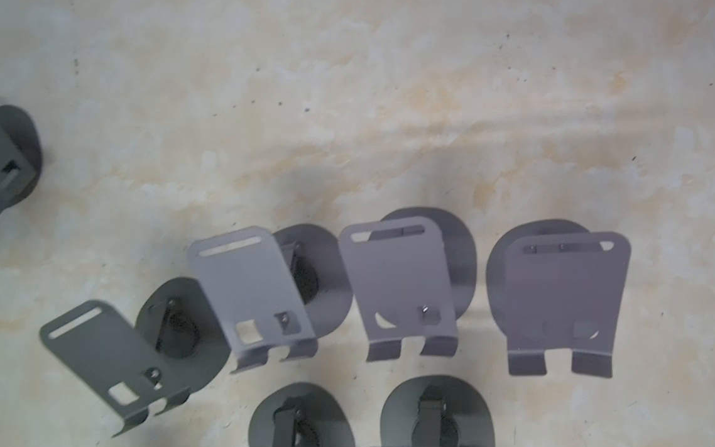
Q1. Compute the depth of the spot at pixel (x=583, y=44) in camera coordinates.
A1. 27.4 centimetres.

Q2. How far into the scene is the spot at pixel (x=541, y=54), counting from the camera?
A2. 28.3 centimetres.

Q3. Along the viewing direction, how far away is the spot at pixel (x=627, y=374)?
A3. 24.6 centimetres.

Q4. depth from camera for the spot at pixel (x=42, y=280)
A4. 42.0 centimetres.

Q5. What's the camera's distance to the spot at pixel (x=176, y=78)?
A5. 38.5 centimetres.

